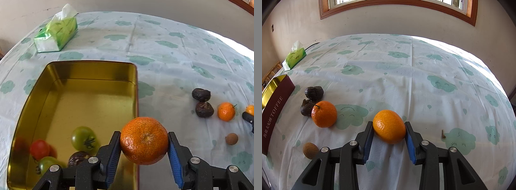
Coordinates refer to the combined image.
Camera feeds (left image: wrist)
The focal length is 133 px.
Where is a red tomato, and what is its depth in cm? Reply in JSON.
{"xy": [40, 149], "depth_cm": 13.4}
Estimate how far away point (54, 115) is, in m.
0.193
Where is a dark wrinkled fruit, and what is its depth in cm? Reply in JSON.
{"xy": [78, 158], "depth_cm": 13.8}
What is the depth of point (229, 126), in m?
0.233
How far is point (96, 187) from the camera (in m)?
0.061
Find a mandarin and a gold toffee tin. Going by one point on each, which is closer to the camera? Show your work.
Mandarin: pixel (144, 141), depth: about 9.7 cm
Gold toffee tin: pixel (100, 92), depth: about 23.5 cm
Depths: 9.7 < 23.5
Answer: mandarin
